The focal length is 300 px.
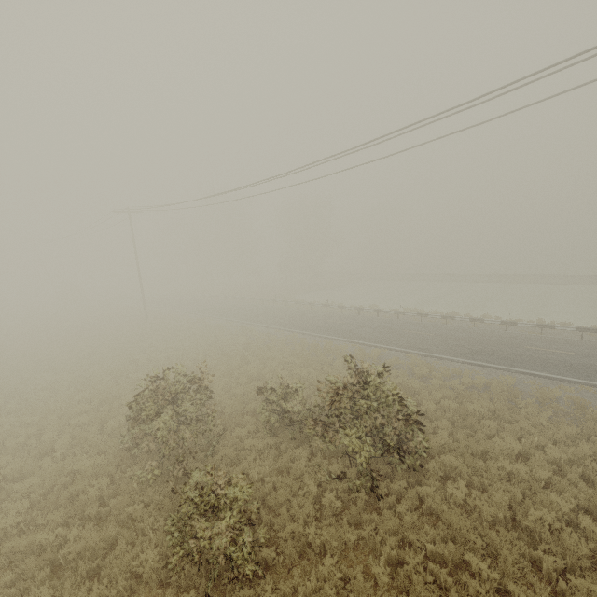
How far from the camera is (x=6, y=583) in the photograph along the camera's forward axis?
6730 mm

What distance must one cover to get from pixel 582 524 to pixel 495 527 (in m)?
1.85

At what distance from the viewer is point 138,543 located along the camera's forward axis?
7391 millimetres

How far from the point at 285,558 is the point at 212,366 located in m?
12.9

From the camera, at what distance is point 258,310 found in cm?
3428

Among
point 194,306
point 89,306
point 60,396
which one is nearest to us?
point 60,396

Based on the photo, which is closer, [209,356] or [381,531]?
[381,531]

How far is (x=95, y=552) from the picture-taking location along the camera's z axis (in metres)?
7.06

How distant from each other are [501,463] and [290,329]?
59.1 ft

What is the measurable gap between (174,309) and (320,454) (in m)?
33.8

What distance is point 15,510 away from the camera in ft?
26.9

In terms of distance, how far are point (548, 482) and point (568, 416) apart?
4.12 meters

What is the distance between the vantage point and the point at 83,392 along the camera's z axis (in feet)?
49.1

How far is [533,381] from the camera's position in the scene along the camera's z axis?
1405 cm

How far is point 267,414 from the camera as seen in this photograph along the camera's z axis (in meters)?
10.8

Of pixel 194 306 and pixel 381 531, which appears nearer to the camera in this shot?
pixel 381 531

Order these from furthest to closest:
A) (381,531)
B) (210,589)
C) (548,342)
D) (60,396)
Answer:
(548,342)
(60,396)
(381,531)
(210,589)

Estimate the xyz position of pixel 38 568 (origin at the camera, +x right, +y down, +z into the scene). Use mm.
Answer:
(-5898, 6131, 6777)

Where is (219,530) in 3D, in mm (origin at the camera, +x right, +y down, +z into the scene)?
(-1567, 4608, 5934)

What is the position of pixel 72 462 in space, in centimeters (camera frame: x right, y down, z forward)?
(-800, 579, 1056)

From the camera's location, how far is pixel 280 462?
9.64 meters

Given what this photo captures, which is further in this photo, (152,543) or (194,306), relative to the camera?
(194,306)
